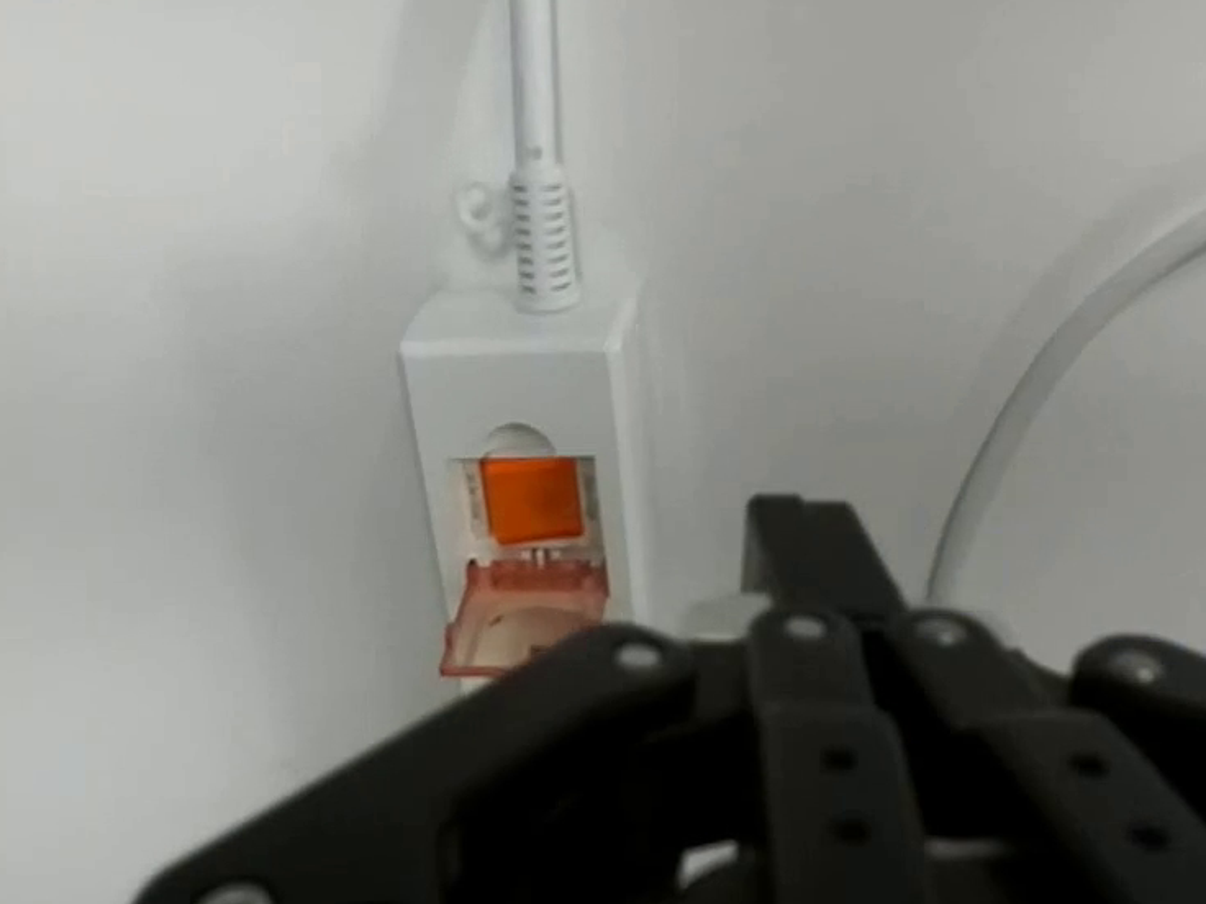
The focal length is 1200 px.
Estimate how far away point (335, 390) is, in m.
0.298
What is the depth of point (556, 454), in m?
0.249
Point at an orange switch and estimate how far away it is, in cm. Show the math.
Pixel: (528, 485)
Edges: (485, 503), (581, 493)
Size in pixels = √((581 − 485)² + (503 − 493)²) = 97 px
Physical size ≈ 2.1 cm
Distance = focal length × physical size / size in pixels = 1200 × 2.1 / 97 = 26.0 cm
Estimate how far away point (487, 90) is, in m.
0.260
